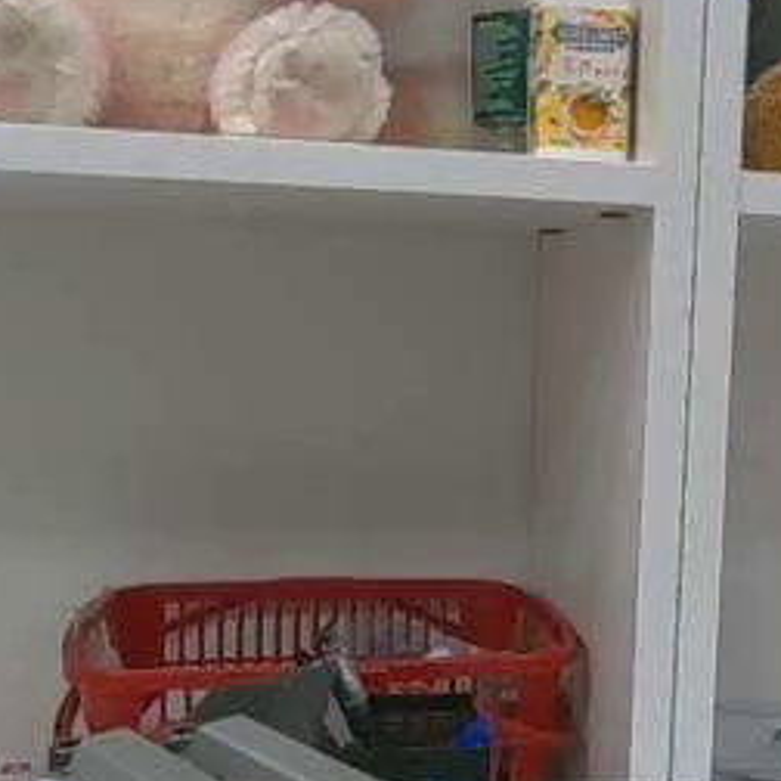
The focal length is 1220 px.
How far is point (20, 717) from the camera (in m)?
0.702
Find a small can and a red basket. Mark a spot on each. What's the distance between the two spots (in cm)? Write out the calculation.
Small can: pixel (587, 26), depth ≈ 53.5 cm
Red basket: pixel (193, 630), depth ≈ 70.4 cm
Difference in the image plane ≈ 37.4 cm
Depth difference = 70.4 − 53.5 = 16.9 cm
Distance = √(difference in the image plane² + depth difference²) = √(37.4² + 16.9²) = 41.0 cm
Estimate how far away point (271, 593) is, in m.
0.710
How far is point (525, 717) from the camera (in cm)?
59.4
